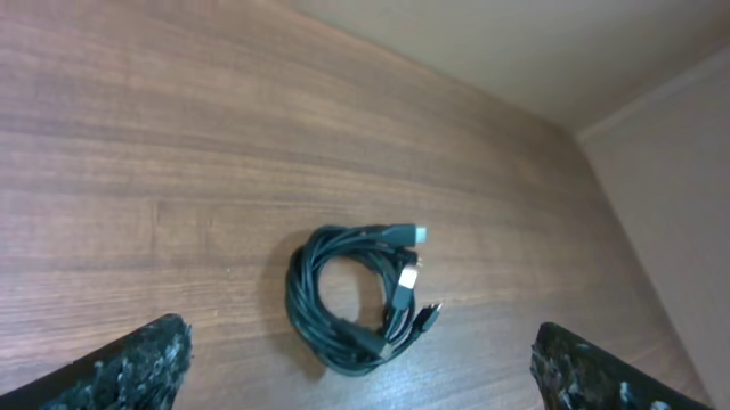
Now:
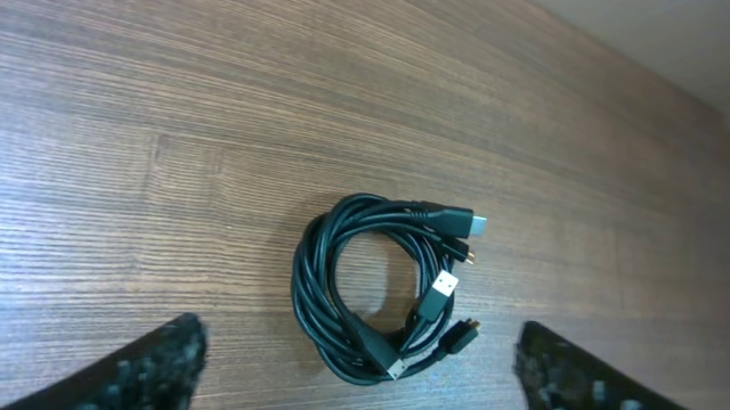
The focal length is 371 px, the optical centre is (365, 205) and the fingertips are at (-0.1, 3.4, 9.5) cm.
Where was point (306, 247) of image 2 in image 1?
[294, 273]
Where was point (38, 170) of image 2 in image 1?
[60, 244]
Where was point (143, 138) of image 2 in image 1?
[144, 207]
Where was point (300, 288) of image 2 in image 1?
[296, 306]
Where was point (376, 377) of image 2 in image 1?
[371, 364]
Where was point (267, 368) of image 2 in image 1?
[278, 381]
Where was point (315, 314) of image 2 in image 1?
[312, 325]
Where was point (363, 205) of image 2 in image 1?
[330, 234]
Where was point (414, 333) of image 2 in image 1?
[392, 323]
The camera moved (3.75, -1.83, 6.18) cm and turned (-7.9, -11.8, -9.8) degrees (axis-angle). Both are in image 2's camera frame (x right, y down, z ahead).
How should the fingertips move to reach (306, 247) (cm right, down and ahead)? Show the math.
Same point in image 1: (294, 273)
Lens distortion: small
Corrected for the turn = (294, 273) rotated by (7.9, 11.8, 9.8) degrees = (366, 214)
Shift in x = 366 - 306 = 60 px
Pixels from centre = 366 - 365 = 1 px
Depth = (focal length * move right - pixels from centre * move ahead) / shift = (371 * 3.75 - 1 * 6.18) / 60 = (1391.25 - 6.18) / 60 = 1385.07 / 60 = 23.1 cm
Right of the camera = (x - centre x) * depth / focal length = (306 - 365) * 23.1 / 371 = -3.7 cm
Down from the camera = (y - centre y) * depth / focal length = (247 - 205) * 23.1 / 371 = 2.6 cm
Offset = (right, down, depth) - fingertips = (-3.7, 2.6, 23.1) - (-0.1, 3.4, 9.5) = (-3.6, -0.8, 13.6) cm
Between the fingers? no
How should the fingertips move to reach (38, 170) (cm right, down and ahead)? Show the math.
Same point in image 1: (60, 244)
Lens distortion: small
Corrected for the turn = (60, 244) rotated by (7.9, 11.8, 9.8) degrees = (172, 151)
Shift in x = 172 - 38 = 134 px
Pixels from centre = 172 - 365 = -193 px
Depth = (focal length * move right - pixels from centre * move ahead) / shift = (371 * 3.75 - (-193) * 6.18) / 134 = (1391.25 - (-1192.74)) / 134 = 2583.99 / 134 = 19.3 cm
Right of the camera ~ -17.3 cm
Down from the camera ~ -1.9 cm
Offset = (right, down, depth) - fingertips = (-17.3, -1.9, 19.3) - (-0.1, 3.4, 9.5) = (-17.2, -5.3, 9.8) cm
Between the fingers? no
